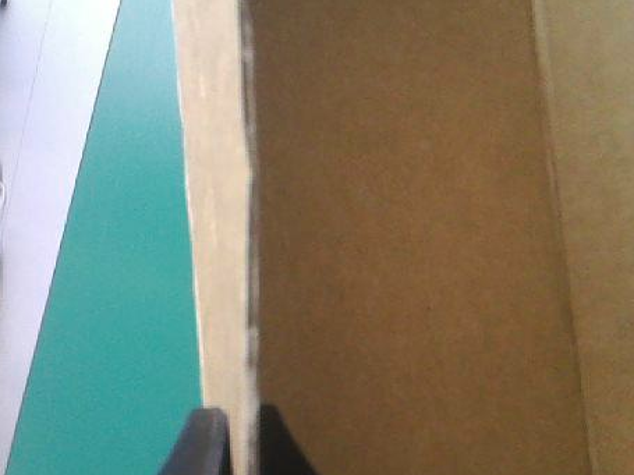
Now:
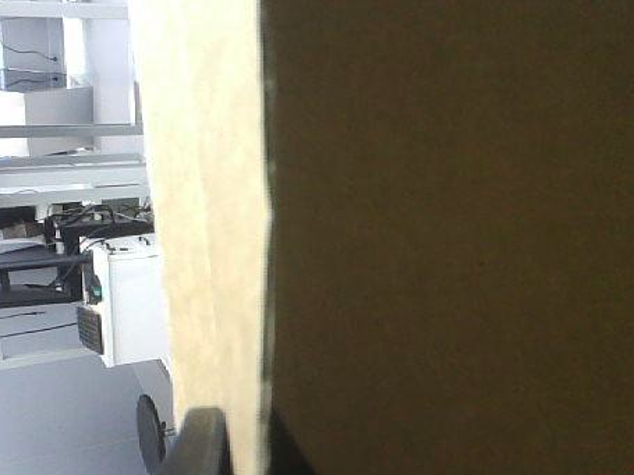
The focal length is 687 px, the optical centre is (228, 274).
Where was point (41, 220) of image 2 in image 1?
out of view
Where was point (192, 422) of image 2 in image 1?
on the gripper
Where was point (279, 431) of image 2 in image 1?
on the gripper
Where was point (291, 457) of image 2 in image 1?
on the gripper
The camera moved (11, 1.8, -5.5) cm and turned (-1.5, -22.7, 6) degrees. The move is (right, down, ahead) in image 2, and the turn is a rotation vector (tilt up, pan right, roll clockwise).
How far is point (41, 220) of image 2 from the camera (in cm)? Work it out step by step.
Same point in image 1: out of view, so can't triangulate
Depth ~ 382.3 cm
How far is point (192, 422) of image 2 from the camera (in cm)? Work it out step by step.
Same point in image 1: it moves with the camera, so can't triangulate
Depth ~ 10.8 cm
